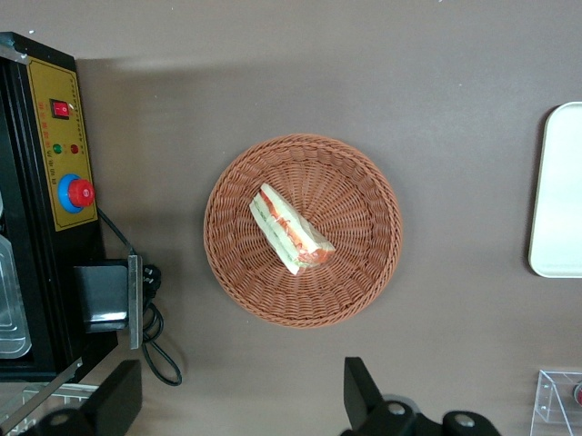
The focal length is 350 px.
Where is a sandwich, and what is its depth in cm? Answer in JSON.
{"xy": [290, 231], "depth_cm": 46.9}
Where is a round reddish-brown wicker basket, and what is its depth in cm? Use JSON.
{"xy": [364, 182], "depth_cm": 51.8}
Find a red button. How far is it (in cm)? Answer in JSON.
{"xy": [82, 193], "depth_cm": 51.8}
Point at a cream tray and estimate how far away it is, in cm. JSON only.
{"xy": [560, 199], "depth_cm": 53.1}
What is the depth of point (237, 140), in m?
0.555
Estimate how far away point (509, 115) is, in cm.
52.0
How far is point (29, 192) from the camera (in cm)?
44.2
